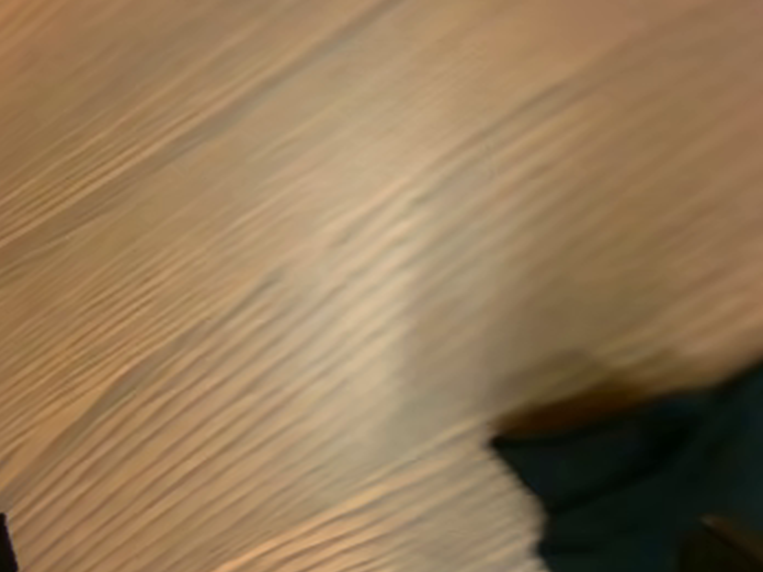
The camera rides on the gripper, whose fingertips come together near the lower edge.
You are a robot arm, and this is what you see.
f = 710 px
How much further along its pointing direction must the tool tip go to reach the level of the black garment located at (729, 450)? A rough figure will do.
approx. 0.19 m
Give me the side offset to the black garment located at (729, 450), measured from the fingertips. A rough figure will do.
0.17 m right
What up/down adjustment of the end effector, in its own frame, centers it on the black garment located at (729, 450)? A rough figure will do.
0.13 m down
